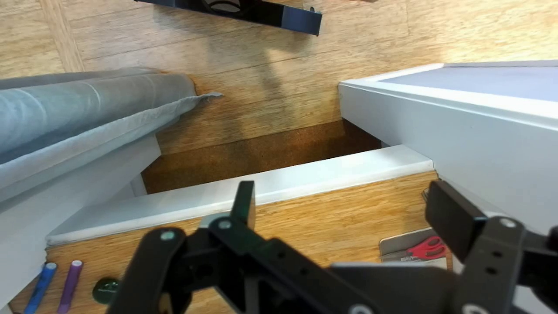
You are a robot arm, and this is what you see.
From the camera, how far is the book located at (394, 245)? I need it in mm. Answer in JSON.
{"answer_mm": 643}

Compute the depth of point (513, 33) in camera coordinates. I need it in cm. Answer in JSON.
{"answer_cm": 125.4}

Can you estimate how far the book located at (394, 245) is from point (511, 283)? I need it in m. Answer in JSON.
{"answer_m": 0.605}

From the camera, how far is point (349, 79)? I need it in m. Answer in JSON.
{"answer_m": 1.275}

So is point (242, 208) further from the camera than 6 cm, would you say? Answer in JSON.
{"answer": true}

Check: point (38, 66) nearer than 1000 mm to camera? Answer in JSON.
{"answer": false}

